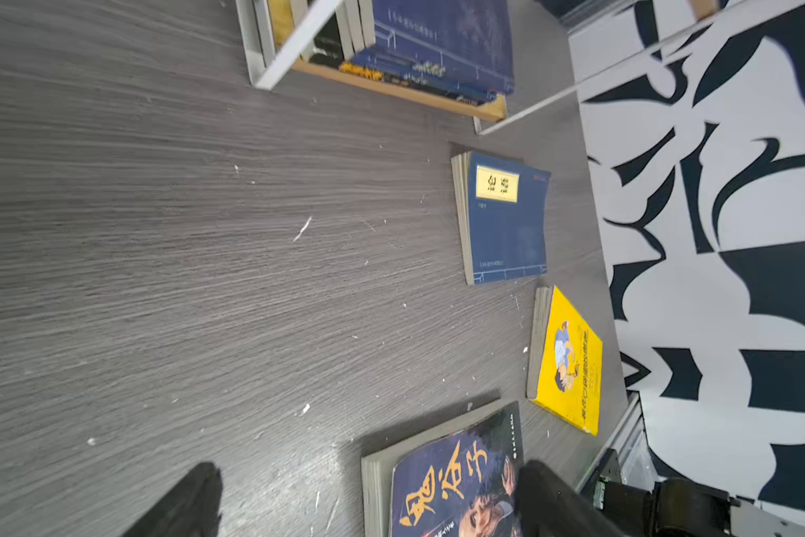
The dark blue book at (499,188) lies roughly three hundred eighty-six millimetres from the fingertips.
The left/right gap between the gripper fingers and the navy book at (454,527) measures seventy-seven millimetres to the right.
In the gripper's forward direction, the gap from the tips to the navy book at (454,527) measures one hundred twenty-one millimetres.
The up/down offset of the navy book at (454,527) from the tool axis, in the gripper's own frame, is two hundred twenty-four millimetres down.
